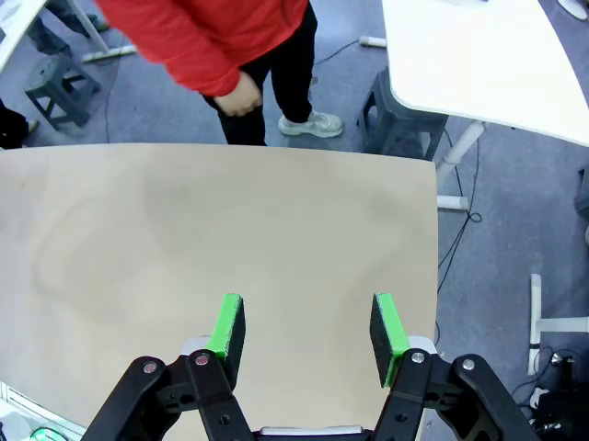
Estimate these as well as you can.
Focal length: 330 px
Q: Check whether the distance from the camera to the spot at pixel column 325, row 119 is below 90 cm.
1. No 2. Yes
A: 1
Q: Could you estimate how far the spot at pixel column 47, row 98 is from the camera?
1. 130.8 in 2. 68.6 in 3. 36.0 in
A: 2
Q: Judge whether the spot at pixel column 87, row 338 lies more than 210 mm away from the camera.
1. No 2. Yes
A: 2
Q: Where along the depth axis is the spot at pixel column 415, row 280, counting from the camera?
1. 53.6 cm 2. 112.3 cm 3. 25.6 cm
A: 1
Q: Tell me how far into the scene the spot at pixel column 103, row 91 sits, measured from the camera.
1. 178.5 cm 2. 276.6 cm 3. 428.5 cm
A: 1
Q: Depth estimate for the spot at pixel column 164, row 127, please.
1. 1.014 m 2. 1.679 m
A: 2
